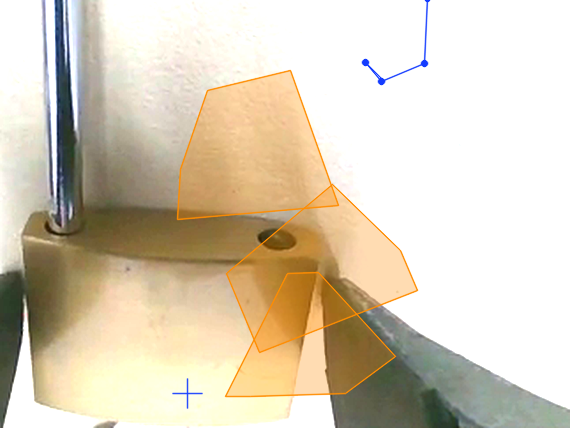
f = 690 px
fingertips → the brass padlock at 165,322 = 17 mm.
